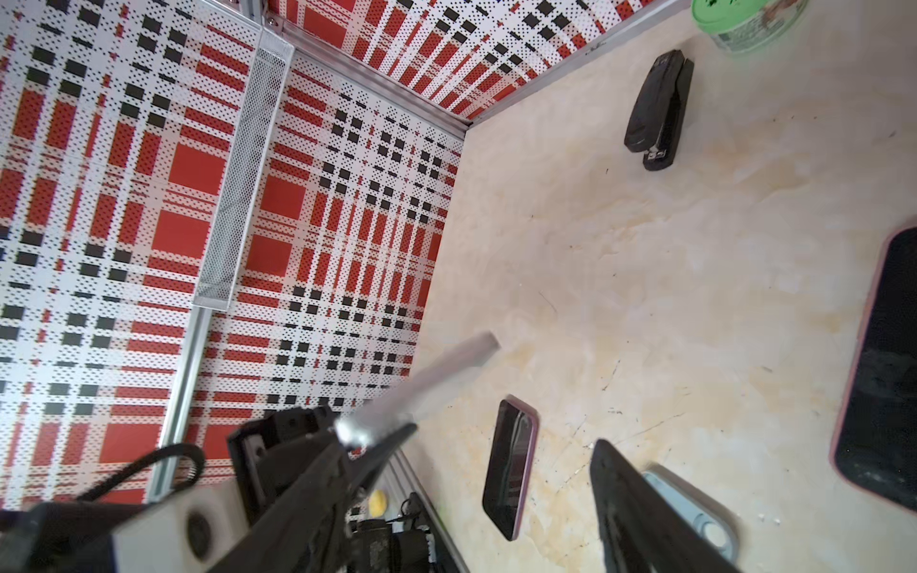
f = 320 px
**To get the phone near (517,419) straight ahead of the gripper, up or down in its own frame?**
Down

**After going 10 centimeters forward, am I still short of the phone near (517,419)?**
Yes

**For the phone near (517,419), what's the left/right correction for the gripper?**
7.3 centimeters to the right

